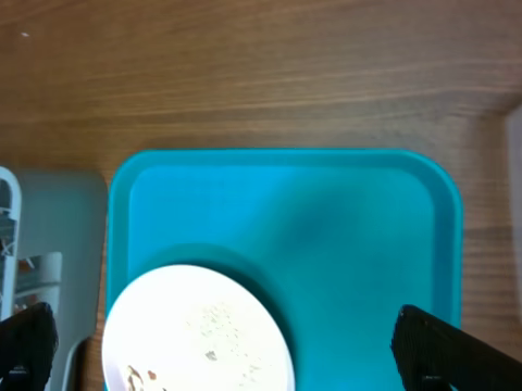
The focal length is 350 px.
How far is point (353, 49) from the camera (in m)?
0.297
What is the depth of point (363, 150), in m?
0.282
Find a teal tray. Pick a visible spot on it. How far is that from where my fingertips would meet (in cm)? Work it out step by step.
Where the fingertips would meet: pixel (222, 323), depth ≈ 9.5 cm
Teal tray: pixel (326, 224), depth ≈ 30.0 cm
Ahead = object depth - fingertip depth = 30.0 - 9.5 = 20.5 cm
Right of the fingertips ≈ 8.8 cm
Down from the fingertips ≈ -0.9 cm
Distance = sqrt(ahead^2 + right^2 + down^2) = sqrt(20.5^2 + 8.8^2 + (-0.9)^2) = 22.3 cm
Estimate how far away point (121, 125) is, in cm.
36.9
